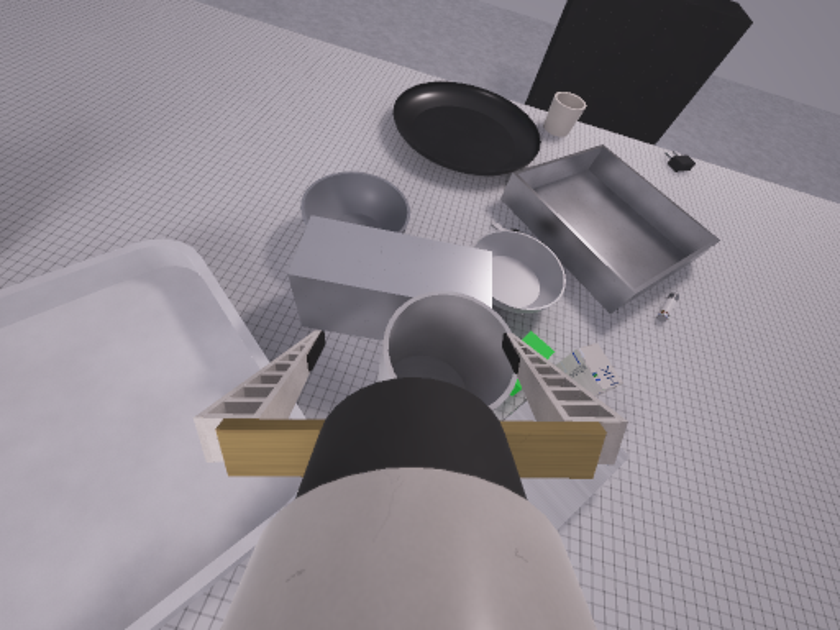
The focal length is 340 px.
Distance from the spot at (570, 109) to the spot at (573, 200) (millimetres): 157 millimeters
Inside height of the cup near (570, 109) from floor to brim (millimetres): 39 millimeters
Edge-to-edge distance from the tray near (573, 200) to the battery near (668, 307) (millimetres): 16 millimeters
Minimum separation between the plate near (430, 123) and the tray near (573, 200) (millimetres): 19 millimeters
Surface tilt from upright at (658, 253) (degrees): 90°
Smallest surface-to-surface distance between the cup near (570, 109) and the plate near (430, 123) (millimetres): 41 millimeters
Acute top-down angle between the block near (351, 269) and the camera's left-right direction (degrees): 6°
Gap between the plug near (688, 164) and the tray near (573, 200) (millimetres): 150 millimeters
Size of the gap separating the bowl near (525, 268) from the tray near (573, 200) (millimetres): 32 millimeters
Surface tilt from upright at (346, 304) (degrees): 0°
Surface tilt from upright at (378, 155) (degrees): 90°
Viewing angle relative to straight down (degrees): 32°
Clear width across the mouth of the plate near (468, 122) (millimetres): 208 millimeters
